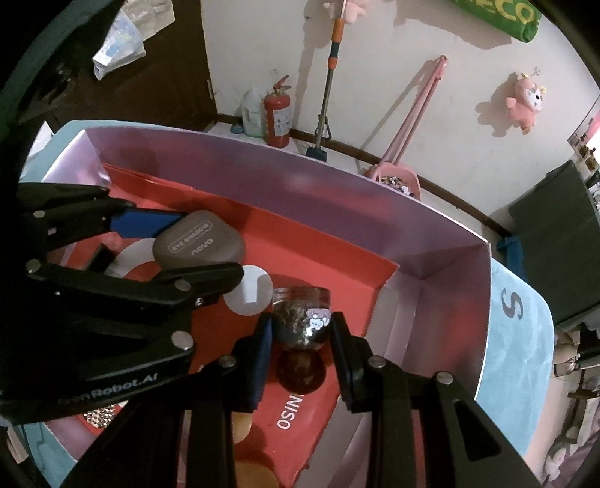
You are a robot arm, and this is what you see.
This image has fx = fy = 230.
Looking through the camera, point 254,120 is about 1.023m away.
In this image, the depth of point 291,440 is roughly 0.107m.
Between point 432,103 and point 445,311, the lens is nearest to point 445,311.
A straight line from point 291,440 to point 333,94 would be 1.139m long.
